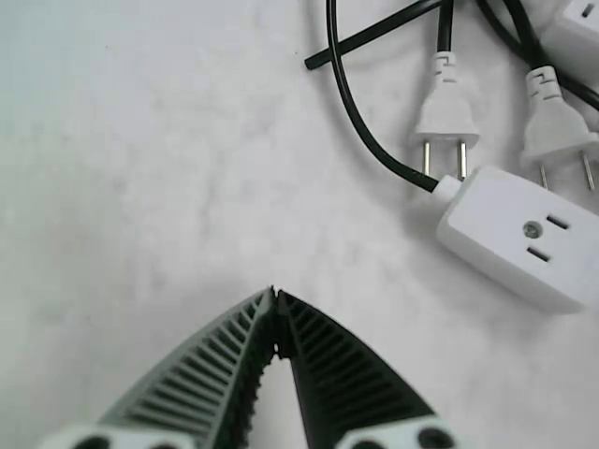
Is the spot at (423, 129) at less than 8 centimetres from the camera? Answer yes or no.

No.

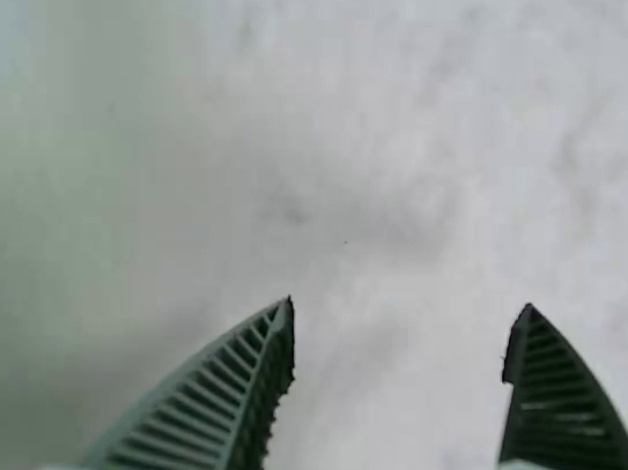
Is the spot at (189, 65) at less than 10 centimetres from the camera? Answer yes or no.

No.

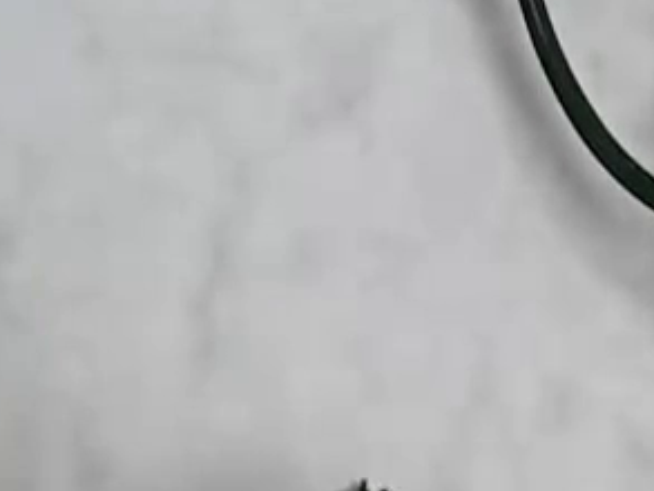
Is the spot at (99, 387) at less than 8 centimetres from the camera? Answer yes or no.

No.

